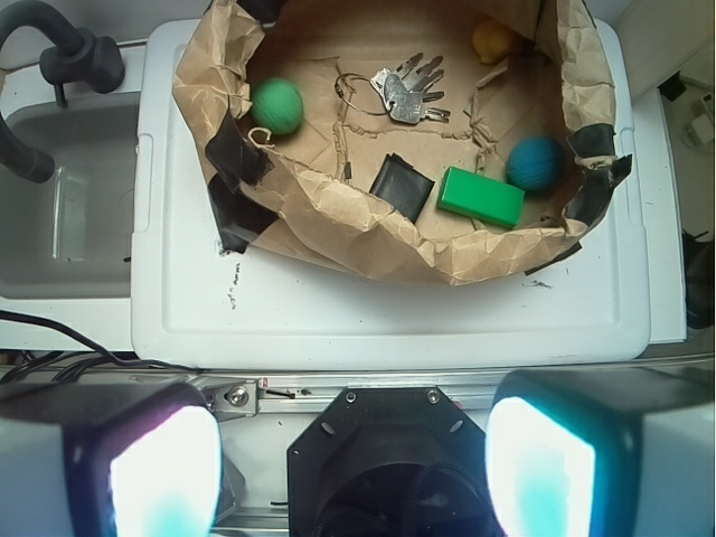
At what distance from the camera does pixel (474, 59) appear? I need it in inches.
about 12.0 in
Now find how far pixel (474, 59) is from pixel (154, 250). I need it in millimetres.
about 309 mm
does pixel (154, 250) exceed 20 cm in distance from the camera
yes
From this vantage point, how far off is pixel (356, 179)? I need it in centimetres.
about 29.6 cm
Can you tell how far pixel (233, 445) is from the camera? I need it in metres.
about 0.275 m
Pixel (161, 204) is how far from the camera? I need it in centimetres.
about 28.8 cm
